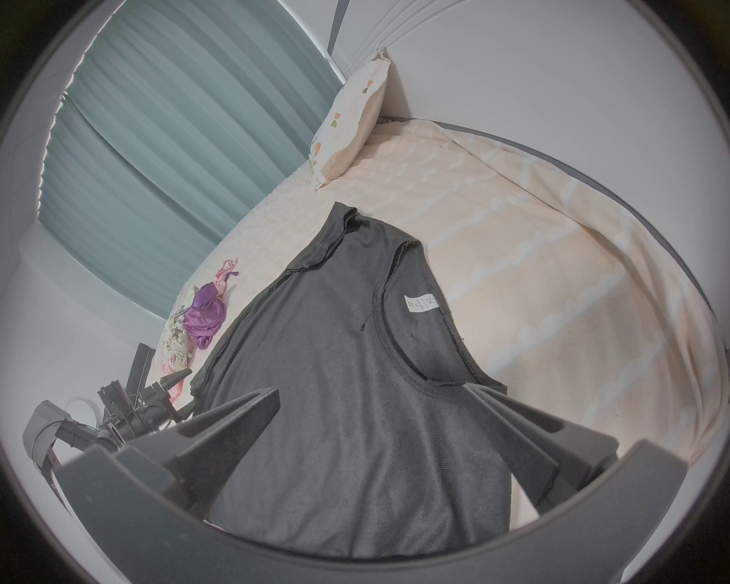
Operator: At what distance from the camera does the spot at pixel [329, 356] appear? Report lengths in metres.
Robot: approx. 0.219 m
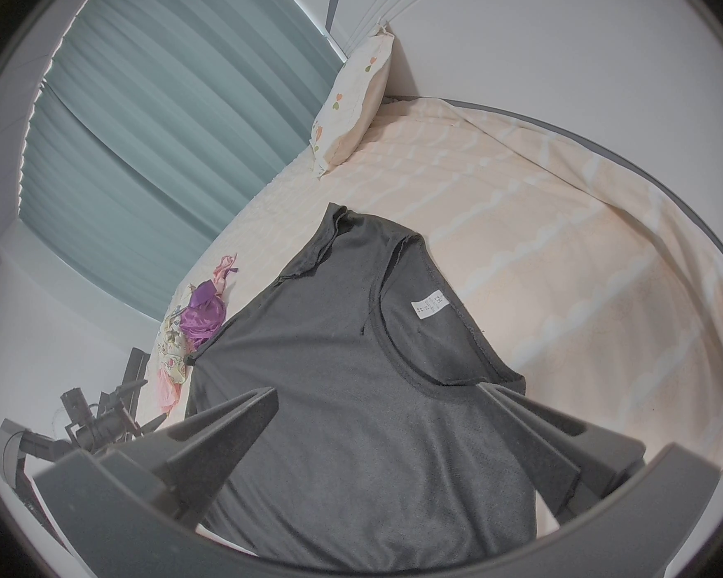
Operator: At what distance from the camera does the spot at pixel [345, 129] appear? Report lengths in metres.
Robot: approx. 0.453 m
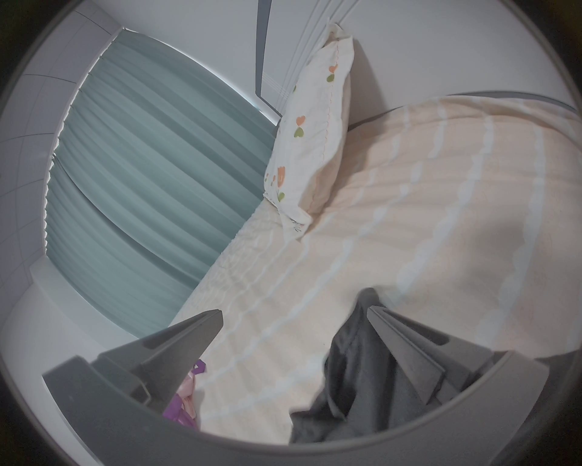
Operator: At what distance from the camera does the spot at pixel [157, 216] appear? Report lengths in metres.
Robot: approx. 1.079 m
